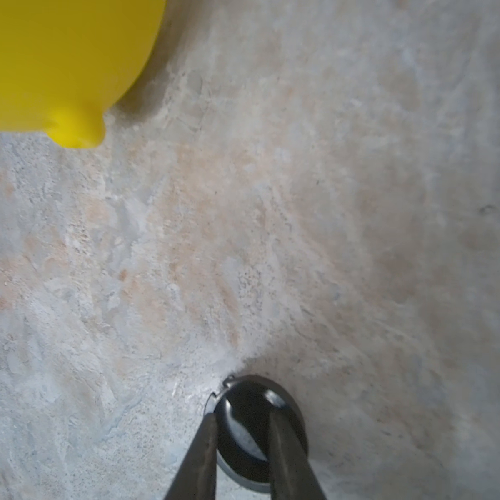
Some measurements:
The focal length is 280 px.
In the wrist view, how should the gripper be shifted to sit in line with the loose plug at <253, 392>? Give it in cm. Roughly is fine.
Answer:
0 cm right / 1 cm up.
